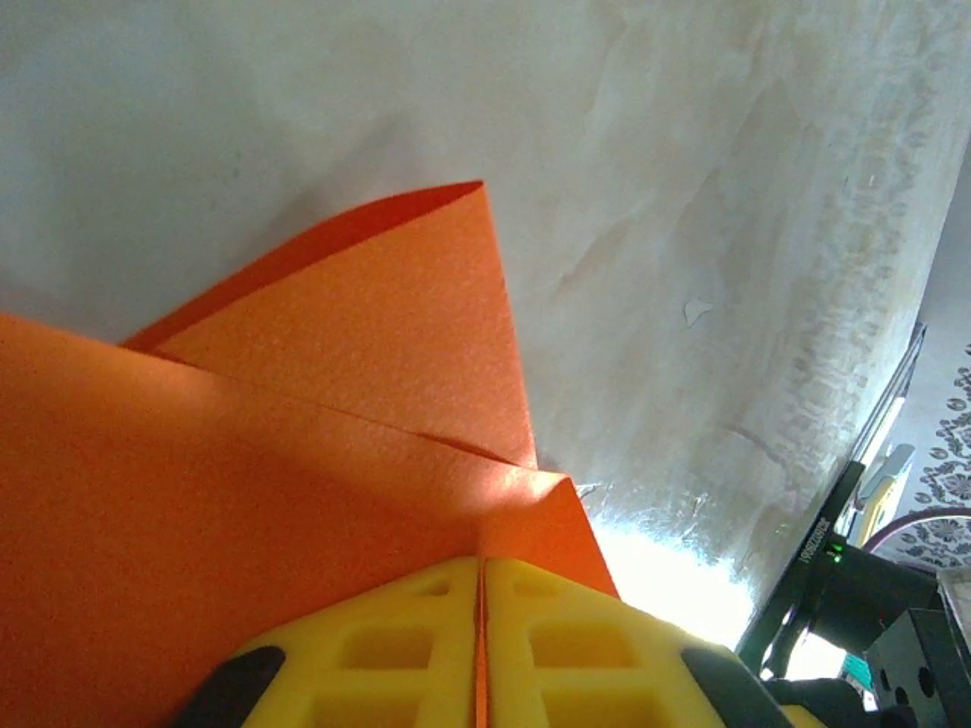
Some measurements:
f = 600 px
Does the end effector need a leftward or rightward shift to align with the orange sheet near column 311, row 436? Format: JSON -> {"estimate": "left"}
